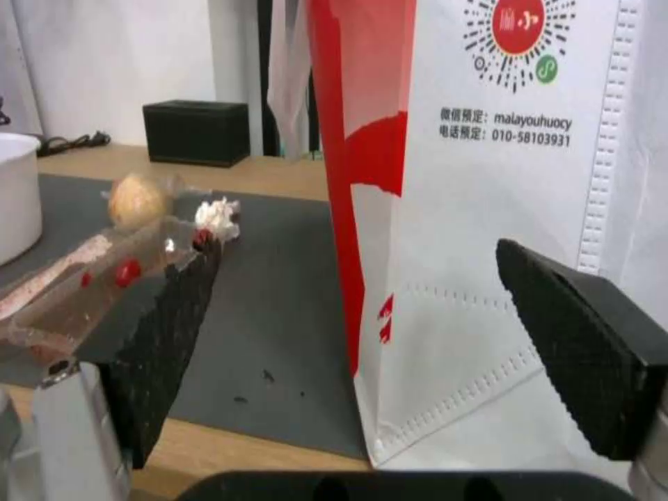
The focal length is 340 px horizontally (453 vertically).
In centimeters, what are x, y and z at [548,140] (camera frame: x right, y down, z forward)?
(9.7, -3.8, 15.3)

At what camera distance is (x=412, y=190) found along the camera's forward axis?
174mm

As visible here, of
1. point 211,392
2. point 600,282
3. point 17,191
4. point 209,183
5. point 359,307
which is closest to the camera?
point 600,282

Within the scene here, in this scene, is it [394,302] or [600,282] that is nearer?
[600,282]

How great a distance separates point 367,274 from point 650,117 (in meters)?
0.140

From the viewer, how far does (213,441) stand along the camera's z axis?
242 mm

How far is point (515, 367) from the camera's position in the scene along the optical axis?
0.180m

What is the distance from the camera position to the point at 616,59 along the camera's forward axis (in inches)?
5.54

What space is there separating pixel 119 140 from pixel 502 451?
42.13 inches

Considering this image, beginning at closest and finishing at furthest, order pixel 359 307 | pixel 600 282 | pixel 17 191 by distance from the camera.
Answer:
1. pixel 600 282
2. pixel 359 307
3. pixel 17 191

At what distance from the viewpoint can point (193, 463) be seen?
0.230 metres

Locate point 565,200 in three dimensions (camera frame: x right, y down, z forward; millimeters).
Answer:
(108, -18, 157)

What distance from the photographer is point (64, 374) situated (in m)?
0.068

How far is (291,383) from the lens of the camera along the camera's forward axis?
282 millimetres

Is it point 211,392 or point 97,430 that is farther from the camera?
point 211,392

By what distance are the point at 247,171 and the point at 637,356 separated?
0.719 metres

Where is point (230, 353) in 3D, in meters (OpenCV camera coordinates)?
(-0.095, 0.070, 0.307)

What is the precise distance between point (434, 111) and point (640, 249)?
106mm

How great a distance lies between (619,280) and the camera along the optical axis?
15.9 cm

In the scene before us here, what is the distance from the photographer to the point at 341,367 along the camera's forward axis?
29.7cm

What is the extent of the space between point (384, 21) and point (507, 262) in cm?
10.6

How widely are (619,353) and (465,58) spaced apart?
0.117 meters

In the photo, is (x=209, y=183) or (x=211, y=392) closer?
(x=211, y=392)
